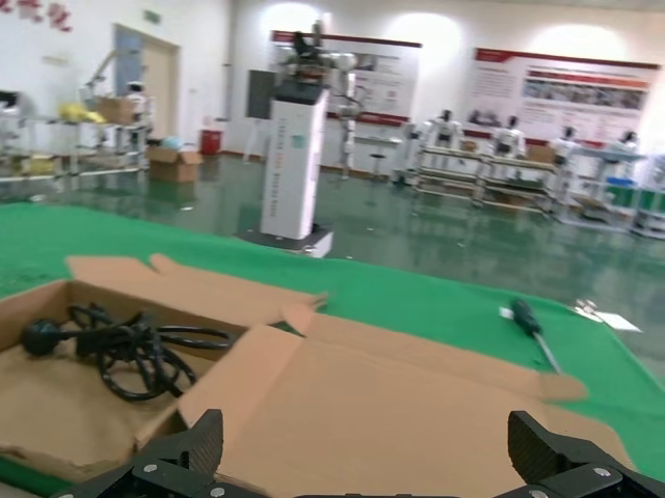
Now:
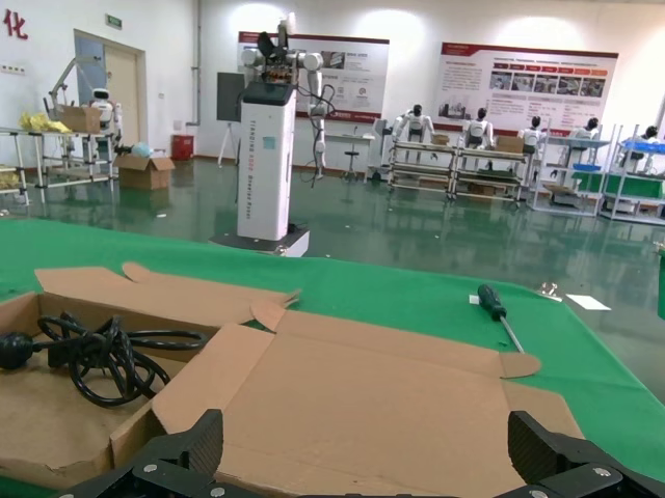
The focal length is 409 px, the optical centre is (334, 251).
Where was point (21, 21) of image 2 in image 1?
[66, 14]
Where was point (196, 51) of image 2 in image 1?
[230, 48]
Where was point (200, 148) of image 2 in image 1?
[227, 144]
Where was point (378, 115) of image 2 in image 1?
[406, 119]
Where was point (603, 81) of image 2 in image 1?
[642, 93]
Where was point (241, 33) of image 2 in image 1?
[275, 32]
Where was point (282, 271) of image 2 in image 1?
[307, 271]
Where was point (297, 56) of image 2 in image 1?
[330, 56]
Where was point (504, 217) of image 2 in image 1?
[530, 228]
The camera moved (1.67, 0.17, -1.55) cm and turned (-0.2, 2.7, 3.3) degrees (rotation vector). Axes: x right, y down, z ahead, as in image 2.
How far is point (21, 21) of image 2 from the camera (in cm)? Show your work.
Match in image 1: (66, 14)
Lens distortion: small
Corrected for the turn = (66, 14) rotated by (0.2, -2.7, -3.3) degrees = (23, 21)
Shift in x = 23 - 21 = 2 px, too small to triangulate
Depth by eye: about 466.5 cm
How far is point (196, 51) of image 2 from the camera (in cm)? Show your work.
Match in image 1: (230, 48)
Lens distortion: small
Corrected for the turn = (230, 48) rotated by (0.2, -2.7, -3.3) degrees = (197, 50)
Shift in x = 197 - 196 = 1 px, too small to triangulate
Depth by eye: about 691.5 cm
